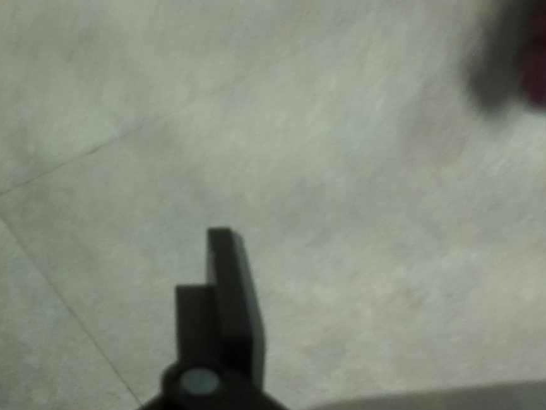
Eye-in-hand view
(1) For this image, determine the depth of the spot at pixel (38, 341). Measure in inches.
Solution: 16.0 inches.
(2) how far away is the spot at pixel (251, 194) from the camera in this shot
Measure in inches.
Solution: 14.5 inches.
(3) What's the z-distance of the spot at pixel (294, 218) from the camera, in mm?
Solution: 377 millimetres.
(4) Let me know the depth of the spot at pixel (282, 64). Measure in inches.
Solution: 13.2 inches.
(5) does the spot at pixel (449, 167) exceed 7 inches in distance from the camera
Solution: Yes.
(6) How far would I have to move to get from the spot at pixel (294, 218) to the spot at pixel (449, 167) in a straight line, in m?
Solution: 0.083 metres.
